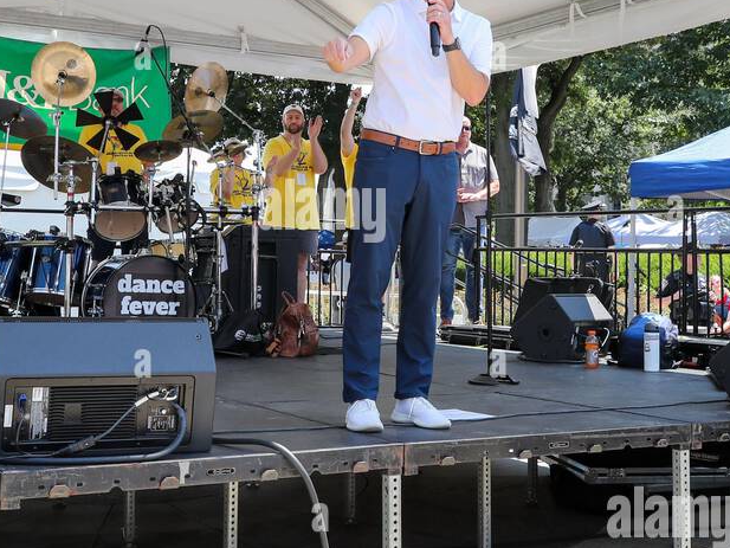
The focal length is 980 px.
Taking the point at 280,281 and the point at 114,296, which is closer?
the point at 114,296

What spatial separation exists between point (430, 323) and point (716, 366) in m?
1.64

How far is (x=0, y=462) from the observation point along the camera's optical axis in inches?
93.5

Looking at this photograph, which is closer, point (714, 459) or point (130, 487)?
point (130, 487)

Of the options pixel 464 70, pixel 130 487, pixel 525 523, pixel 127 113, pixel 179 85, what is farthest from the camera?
pixel 179 85

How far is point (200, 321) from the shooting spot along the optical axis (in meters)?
2.73

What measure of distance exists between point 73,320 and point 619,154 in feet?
72.8

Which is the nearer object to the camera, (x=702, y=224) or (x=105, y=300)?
(x=105, y=300)

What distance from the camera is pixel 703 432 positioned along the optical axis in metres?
3.47

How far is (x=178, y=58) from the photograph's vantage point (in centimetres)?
761

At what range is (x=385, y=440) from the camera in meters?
2.92

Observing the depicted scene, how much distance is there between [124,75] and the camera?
741cm

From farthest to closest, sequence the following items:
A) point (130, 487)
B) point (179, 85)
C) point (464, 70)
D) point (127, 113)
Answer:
point (179, 85) > point (127, 113) > point (464, 70) > point (130, 487)

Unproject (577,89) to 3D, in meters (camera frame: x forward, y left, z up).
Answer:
(20.89, -4.49, 3.91)

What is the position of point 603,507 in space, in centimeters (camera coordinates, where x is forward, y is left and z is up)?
(506, -121, -119)

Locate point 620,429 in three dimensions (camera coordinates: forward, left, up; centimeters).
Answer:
(332, -85, -52)

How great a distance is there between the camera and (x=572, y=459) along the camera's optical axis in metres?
4.95

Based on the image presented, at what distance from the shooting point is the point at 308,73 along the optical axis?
25.9 feet

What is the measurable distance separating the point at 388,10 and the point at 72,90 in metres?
4.30

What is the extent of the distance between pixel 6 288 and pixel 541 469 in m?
3.56

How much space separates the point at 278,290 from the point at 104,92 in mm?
1802

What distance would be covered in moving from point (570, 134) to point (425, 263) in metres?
20.8

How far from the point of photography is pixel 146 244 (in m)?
6.41
